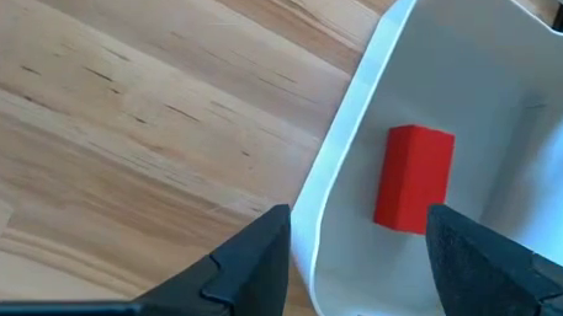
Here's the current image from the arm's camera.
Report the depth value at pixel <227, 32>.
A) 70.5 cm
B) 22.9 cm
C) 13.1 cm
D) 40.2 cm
B)
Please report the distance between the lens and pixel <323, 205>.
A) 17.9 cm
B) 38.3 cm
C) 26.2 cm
A)
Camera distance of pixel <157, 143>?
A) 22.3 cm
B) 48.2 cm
A)
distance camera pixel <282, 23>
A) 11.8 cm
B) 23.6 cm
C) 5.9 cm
B)
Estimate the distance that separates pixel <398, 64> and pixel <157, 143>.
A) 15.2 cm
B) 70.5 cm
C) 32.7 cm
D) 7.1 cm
A)
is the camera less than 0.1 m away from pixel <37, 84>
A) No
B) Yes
A)
